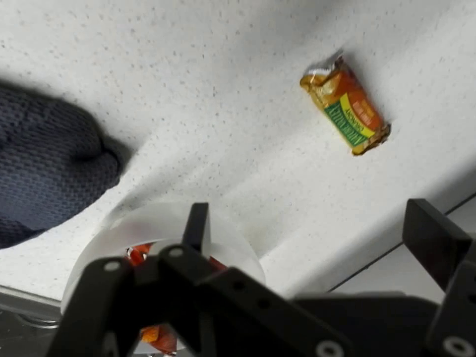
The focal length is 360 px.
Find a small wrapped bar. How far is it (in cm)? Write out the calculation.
Location: (349, 111)
Endpoints: (326, 116), (365, 92)
Size in the image = sqrt((365 - 326)^2 + (116 - 92)^2) = 46 px
Actual size: about 4.0 cm
Depth = focal length * actual size / size in the image = 360 * 4.0 / 46 = 31.3 cm
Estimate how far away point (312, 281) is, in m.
0.521
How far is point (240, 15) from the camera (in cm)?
27.3
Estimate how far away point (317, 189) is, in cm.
41.0
